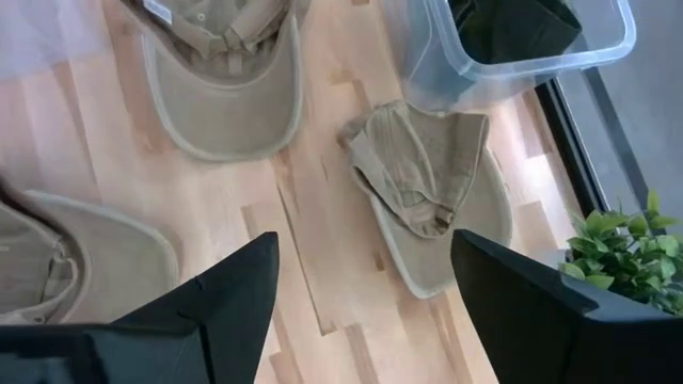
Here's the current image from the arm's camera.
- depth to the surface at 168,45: 35.7 cm
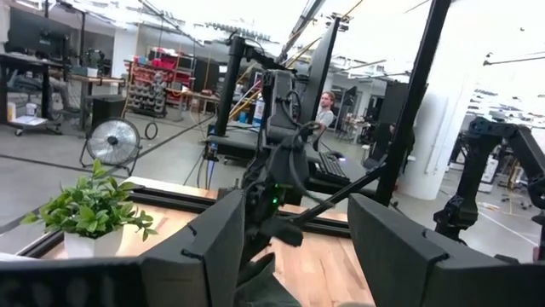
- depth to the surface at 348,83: 380.7 cm
